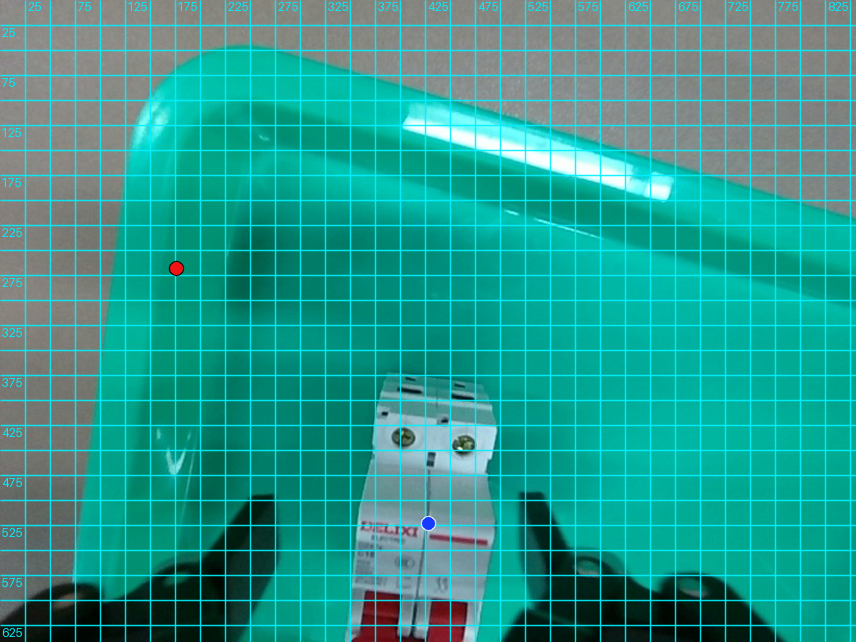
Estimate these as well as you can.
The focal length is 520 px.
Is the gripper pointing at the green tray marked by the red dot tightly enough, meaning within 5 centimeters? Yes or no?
No
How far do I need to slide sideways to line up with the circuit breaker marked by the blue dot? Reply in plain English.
1.0 centimeters to the right to line up with the circuit breaker marked by the blue dot.
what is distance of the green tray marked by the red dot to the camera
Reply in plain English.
Around 15.9 centimeters.
